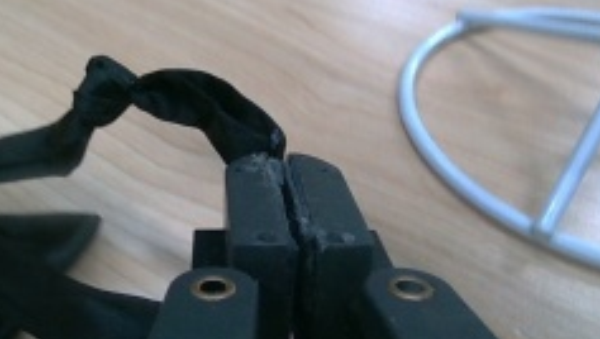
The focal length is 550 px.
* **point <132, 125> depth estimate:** 184 mm
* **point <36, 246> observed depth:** 130 mm
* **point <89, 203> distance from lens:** 158 mm
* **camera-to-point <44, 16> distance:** 232 mm
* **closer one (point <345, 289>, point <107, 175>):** point <345, 289>
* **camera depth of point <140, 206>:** 158 mm
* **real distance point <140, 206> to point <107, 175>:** 18 mm
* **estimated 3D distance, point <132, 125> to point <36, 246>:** 64 mm
